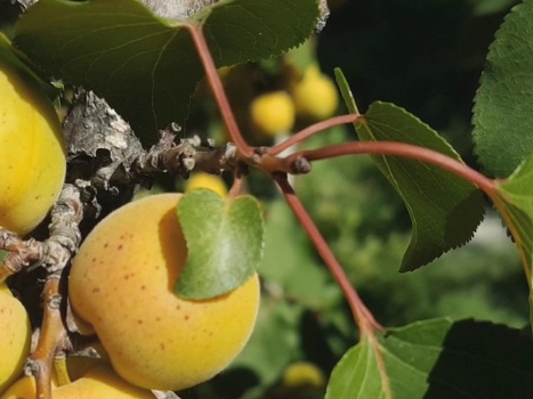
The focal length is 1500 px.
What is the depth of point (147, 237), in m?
0.288
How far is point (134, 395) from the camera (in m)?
0.300
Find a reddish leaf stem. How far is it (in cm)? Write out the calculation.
Location: (329, 259)
Edges: (277, 174), (373, 333)
Size in the image = sqrt((373 - 277)^2 + (333 - 174)^2) = 186 px
Actual size ≈ 3.7 cm
Distance from the camera = focal length * actual size / size in the image = 1500 * 3.7 / 186 = 29.8 cm
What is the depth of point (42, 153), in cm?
30.5
